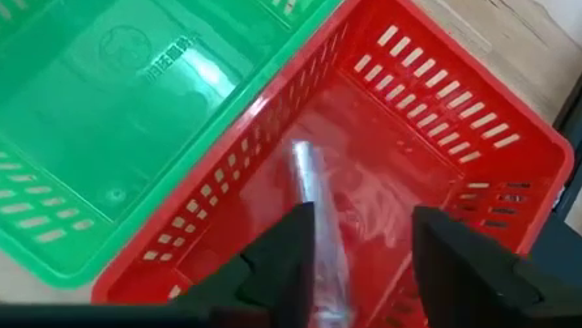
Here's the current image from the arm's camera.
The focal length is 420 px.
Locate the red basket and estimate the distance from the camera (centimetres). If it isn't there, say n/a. x=454, y=157, 20.7 centimeters
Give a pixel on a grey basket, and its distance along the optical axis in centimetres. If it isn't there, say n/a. n/a
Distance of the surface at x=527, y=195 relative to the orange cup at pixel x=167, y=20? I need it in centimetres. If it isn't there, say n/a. n/a
